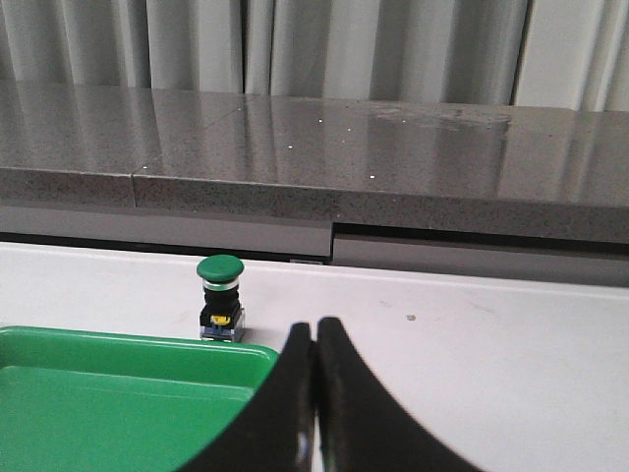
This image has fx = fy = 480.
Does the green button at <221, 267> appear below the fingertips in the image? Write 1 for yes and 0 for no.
0
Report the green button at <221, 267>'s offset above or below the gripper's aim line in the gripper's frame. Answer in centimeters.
Down 10.1 centimeters
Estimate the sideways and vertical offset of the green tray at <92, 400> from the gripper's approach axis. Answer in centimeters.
Left 16.6 centimeters, down 17.7 centimeters
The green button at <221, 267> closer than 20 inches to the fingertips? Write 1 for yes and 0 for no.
1
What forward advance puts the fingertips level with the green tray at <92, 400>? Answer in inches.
7.6 inches
